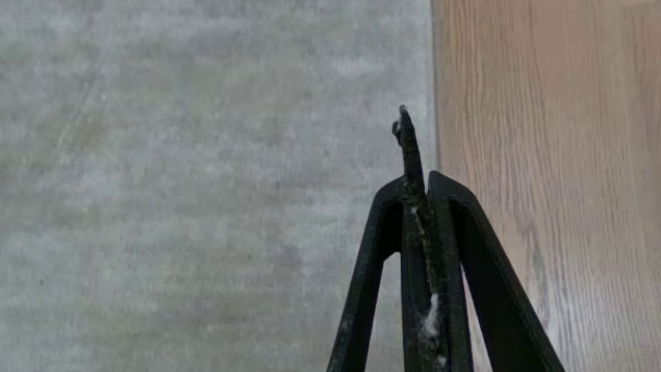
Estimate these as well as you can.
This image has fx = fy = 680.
Along the viewing direction, how far away is the spot at x=584, y=276? A rough figure will do. Use a full sentence.
Answer: The depth of the spot at x=584, y=276 is 744 millimetres.
what depth is the spot at x=240, y=341 at
A rough figure will do. Use a full sentence.
Answer: The depth of the spot at x=240, y=341 is 727 millimetres.
How much distance separates the camera from the spot at x=127, y=169? A rough figure will do. Use a full sentence.
Answer: The distance between the lens and the spot at x=127, y=169 is 838 millimetres.
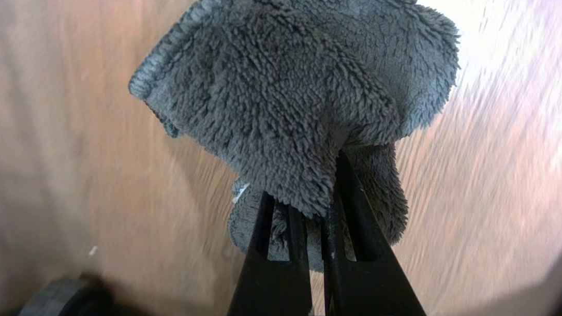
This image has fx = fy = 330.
Along the viewing direction, how far away is the spot at x=436, y=145? A rough figure will do. Use a full sentence.
Answer: The depth of the spot at x=436, y=145 is 355 millimetres.
what depth is the spot at x=193, y=301 at
A rough figure will do. Use a full sentence.
Answer: The depth of the spot at x=193, y=301 is 503 millimetres.
How much distance separates the camera from the spot at x=510, y=311? A rough figure will do. Use a full sentence.
Answer: The distance between the lens and the spot at x=510, y=311 is 432 millimetres.
